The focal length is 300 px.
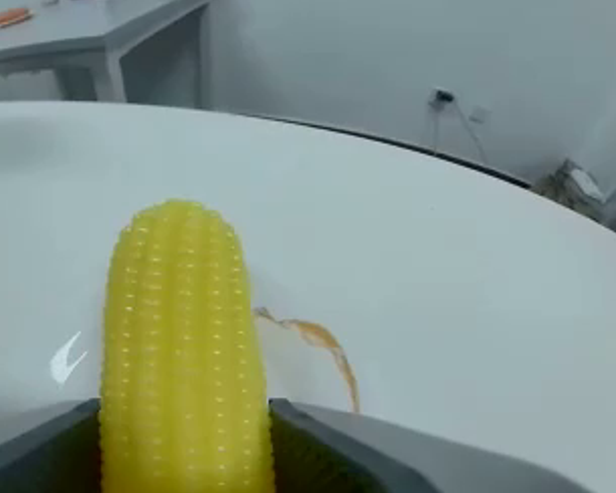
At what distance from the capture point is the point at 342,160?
0.877 ft

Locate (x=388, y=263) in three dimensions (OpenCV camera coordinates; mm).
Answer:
(53, 11, 210)

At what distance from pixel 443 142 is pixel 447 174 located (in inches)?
66.75

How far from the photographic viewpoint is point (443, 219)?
0.837 ft

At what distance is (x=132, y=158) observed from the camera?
0.21m

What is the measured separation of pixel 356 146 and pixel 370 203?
68 millimetres

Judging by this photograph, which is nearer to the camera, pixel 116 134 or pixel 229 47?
pixel 116 134

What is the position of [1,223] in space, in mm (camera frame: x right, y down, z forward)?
(-216, -18, 145)

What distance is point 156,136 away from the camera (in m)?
0.24

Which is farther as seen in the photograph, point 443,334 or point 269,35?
point 269,35

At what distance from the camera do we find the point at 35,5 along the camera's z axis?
0.82 metres

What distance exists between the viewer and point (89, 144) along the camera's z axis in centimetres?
21.3

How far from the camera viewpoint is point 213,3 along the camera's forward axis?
1165 mm

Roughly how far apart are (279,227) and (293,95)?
1.57 m

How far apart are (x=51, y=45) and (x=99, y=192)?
23.22 inches

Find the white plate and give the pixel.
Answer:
(318, 358)

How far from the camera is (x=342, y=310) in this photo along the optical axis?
0.590 feet

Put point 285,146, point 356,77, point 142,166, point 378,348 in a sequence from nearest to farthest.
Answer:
point 378,348 → point 142,166 → point 285,146 → point 356,77

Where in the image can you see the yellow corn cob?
(180, 441)
